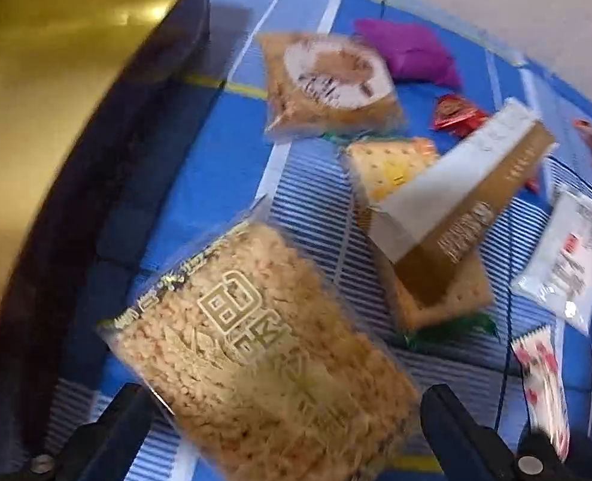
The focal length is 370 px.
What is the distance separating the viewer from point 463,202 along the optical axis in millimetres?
145

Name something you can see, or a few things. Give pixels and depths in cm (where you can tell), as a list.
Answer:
- clear-wrapped puffed-rice cake (264, 362)
- white-and-gold packet (462, 200): 14.5 cm

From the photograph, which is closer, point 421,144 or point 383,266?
point 383,266

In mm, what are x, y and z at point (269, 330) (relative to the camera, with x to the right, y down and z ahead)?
(-9, 29, 114)

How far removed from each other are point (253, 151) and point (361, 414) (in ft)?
0.393

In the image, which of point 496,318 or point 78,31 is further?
point 78,31

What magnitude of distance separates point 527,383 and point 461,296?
0.065 meters

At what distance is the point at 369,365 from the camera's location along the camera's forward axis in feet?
0.384

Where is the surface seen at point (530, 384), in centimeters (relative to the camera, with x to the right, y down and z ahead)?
(11.6, 6.7, 14.4)

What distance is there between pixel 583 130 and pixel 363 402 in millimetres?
322

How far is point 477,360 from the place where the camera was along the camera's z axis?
0.148 meters

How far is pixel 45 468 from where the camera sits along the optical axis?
0.055m

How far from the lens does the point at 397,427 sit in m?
0.110

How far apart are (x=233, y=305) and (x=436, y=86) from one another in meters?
0.188

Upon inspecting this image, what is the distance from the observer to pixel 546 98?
0.833 ft

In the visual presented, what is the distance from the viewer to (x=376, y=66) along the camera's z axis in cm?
17.7

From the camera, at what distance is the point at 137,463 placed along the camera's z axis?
107 millimetres

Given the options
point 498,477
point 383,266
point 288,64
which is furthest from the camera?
point 288,64
